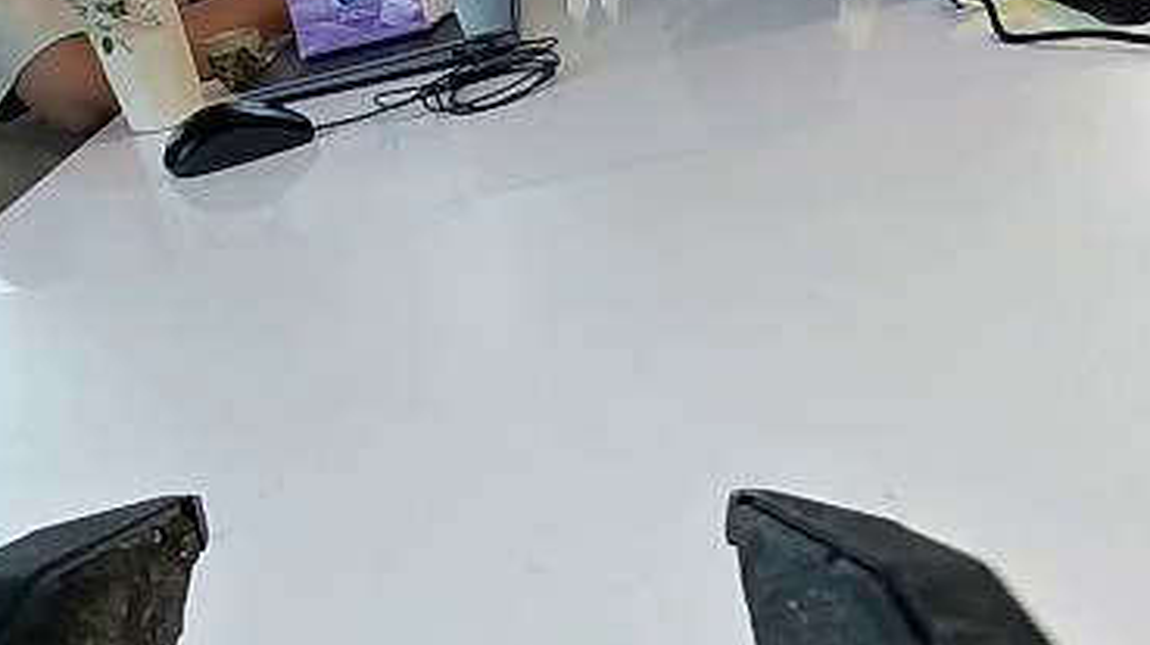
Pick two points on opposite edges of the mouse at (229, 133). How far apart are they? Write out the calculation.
Real size ≈ 9.9 cm
Edges: (166, 151), (302, 114)
Size in pixels = √((302 − 166)² + (151 − 114)²) = 141 px
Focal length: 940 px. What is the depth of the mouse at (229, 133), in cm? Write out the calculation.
Distance = focal length × real size ÷ size in pixels = 940 × 9.9 ÷ 141 = 66.0 cm
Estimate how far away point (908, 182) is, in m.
0.391
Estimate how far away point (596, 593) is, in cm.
23.7
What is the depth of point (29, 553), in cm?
7.7
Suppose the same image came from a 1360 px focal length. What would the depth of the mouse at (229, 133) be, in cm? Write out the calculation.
Distance = focal length × real size ÷ size in pixels = 1360 × 9.9 ÷ 141 = 95.5 cm
